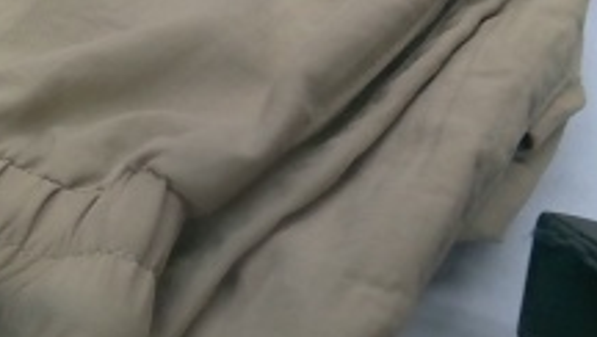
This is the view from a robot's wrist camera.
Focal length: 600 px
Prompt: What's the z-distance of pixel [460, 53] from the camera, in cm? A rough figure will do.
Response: 11 cm

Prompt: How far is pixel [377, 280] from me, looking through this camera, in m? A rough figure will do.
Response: 0.09 m

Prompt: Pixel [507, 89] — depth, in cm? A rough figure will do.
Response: 10 cm

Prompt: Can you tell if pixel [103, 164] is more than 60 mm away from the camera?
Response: Yes

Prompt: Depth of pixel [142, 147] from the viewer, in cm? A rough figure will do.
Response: 11 cm

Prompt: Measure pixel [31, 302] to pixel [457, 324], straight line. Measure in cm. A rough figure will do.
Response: 7 cm

